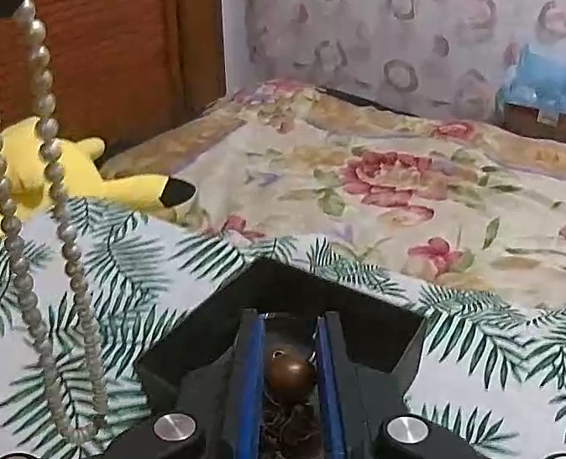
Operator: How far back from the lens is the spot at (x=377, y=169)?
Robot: About 48.1 in.
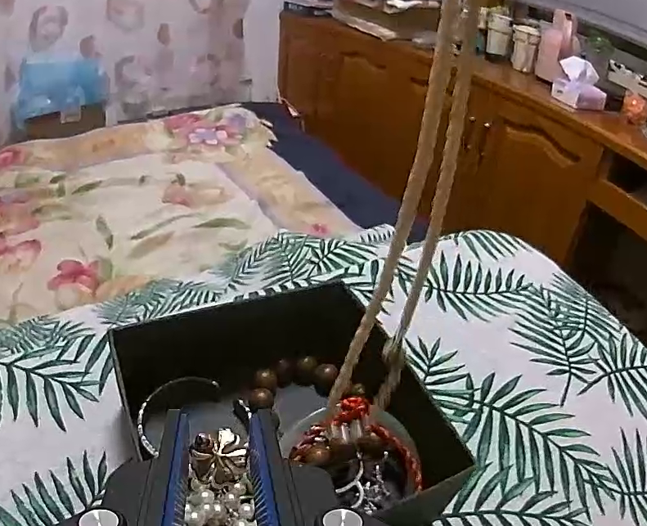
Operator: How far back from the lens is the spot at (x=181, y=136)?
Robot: About 50.5 in.
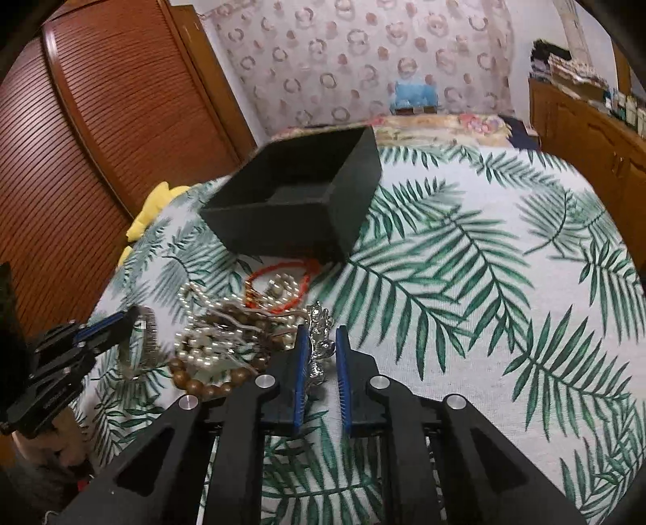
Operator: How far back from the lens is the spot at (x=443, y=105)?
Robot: About 56.6 in.
